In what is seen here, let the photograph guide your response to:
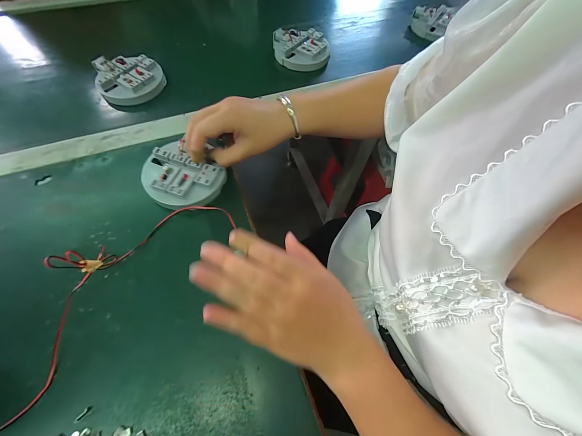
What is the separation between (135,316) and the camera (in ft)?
0.87

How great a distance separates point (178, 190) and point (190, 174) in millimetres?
27

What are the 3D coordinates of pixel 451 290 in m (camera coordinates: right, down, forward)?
(0.130, 0.058, 0.203)

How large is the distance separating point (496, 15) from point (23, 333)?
50.0cm

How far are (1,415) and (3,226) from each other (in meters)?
0.20

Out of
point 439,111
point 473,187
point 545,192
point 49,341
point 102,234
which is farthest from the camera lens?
point 102,234

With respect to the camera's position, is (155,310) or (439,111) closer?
(439,111)

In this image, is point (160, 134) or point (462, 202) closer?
point (462, 202)

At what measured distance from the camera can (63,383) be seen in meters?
0.23

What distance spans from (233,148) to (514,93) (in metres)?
0.27

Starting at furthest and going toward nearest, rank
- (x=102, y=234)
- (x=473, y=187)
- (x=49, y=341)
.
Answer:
(x=102, y=234), (x=49, y=341), (x=473, y=187)

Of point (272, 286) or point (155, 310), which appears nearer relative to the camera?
point (272, 286)

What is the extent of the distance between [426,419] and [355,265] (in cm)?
18.0

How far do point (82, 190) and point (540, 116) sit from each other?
1.530ft

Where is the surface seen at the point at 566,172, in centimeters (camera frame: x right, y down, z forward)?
(15.2, -2.5, 13.8)

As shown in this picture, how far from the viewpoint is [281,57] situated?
0.46 meters

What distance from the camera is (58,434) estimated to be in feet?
0.71

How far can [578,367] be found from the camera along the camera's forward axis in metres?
0.13

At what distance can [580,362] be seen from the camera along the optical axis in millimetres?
129

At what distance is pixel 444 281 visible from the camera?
207mm

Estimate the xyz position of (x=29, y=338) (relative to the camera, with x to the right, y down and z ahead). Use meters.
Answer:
(-0.260, 0.120, 0.249)

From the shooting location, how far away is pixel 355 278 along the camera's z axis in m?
0.35

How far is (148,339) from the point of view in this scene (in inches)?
10.08
